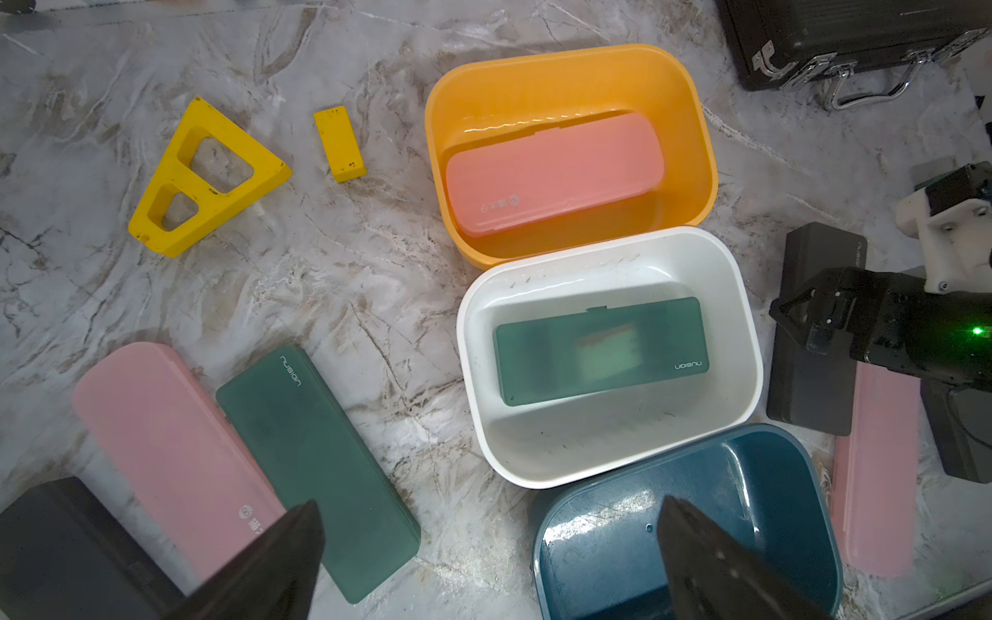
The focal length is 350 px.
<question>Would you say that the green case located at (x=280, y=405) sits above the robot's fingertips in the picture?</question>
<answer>Yes</answer>
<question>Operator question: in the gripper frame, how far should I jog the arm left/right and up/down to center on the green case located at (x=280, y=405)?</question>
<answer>Left 17.1 cm, down 9.7 cm</answer>
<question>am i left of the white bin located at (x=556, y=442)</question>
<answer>Yes</answer>
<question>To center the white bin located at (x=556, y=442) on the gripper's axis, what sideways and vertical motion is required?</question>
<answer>Right 6.0 cm, down 14.9 cm</answer>
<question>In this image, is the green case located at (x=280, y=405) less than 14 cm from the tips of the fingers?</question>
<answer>No</answer>
